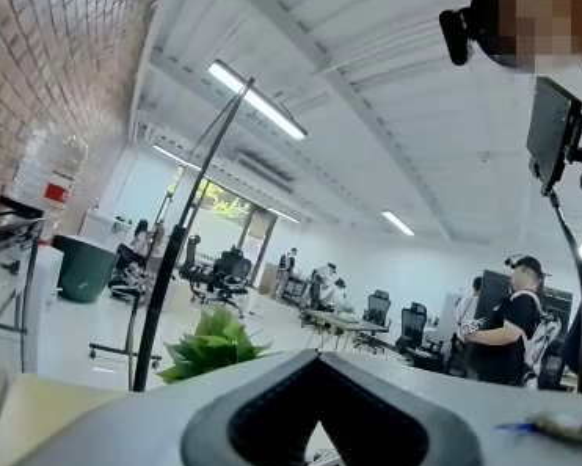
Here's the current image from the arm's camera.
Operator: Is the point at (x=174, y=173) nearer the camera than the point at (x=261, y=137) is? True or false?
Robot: false
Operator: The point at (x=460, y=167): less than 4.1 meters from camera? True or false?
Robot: true
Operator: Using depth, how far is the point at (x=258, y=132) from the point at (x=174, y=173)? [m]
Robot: 2.67 meters
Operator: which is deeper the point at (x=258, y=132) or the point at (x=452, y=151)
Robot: the point at (x=258, y=132)
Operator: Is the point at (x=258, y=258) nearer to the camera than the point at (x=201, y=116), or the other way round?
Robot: the point at (x=201, y=116)
